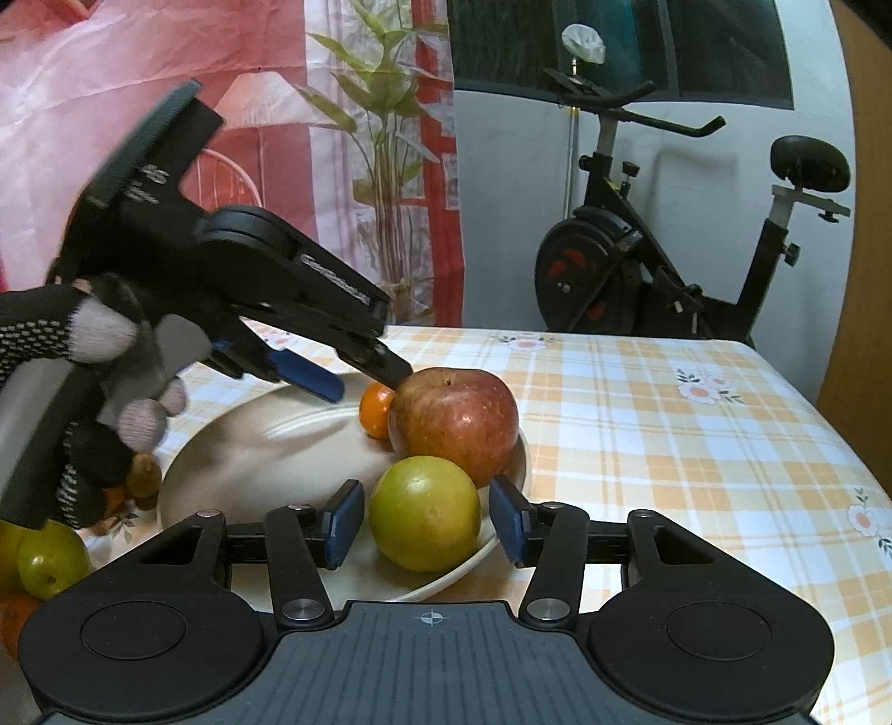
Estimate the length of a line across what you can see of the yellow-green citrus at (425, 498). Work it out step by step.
True size ≈ 4.6 cm
Endpoints: (425, 455), (425, 573)
Size in the image = 573 - 455 = 118 px
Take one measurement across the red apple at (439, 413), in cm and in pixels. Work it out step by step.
True size ≈ 6.4 cm
Endpoints: (391, 395), (516, 442)
Size in the image = √((516 - 391)² + (442 - 395)²) = 134 px
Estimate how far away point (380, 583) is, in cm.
15.9
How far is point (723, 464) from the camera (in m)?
0.206
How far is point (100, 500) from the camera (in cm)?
11.9
